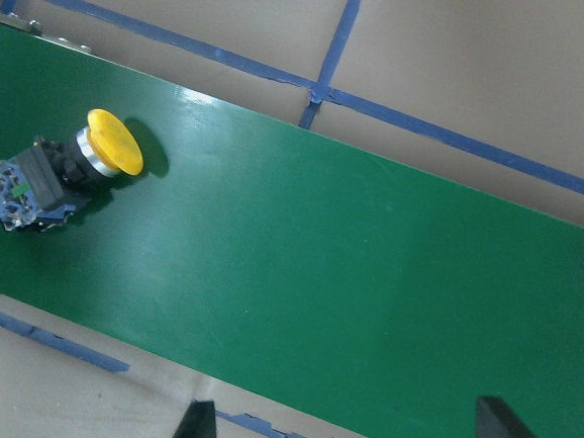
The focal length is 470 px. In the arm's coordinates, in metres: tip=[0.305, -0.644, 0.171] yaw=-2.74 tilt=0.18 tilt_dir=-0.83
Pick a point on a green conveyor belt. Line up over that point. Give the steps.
Green conveyor belt: pixel (363, 290)
Spot straight below the gripper: (342, 362)
Gap right in the image: about 0.012 m
Gap up in the image: about 0.039 m
Image right, in the arm's axes = (cos(yaw), sin(yaw)) = (cos(-2.74), sin(-2.74)) = (-0.920, -0.391)
Image up, in the arm's axes = (-sin(yaw), cos(yaw)) = (0.391, -0.920)
Move = gap right * image right + gap up * image up = 0.012 * (-0.920, -0.391) + 0.039 * (0.391, -0.920) = (0.004, -0.041) m
Goal = tip + move = (0.305, -0.644) + (0.004, -0.041) = (0.309, -0.685) m
Length of the move = sqrt(0.004^2 + (-0.041)^2) = 0.041 m
Lined up before the move (within 0.02 m)? 0.041 >= 0.02, so no
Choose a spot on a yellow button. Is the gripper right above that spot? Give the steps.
Yellow button: pixel (111, 141)
Spot straight below the gripper: (342, 362)
Gap right in the image: about -0.121 m
Gap up in the image: about 0.122 m
Image right, in the arm's axes = (cos(yaw), sin(yaw)) = (cos(-2.74), sin(-2.74)) = (-0.920, -0.391)
Image up, in the arm's axes = (-sin(yaw), cos(yaw)) = (0.391, -0.920)
Move = gap right * image right + gap up * image up = -0.121 * (-0.920, -0.391) + 0.122 * (0.391, -0.920) = (0.159, -0.065) m
Goal = tip + move = (0.305, -0.644) + (0.159, -0.065) = (0.464, -0.709) m
Length of the move = sqrt(0.159^2 + (-0.065)^2) = 0.172 m
Lined up (within 0.02 m)? 0.172 >= 0.02, so no
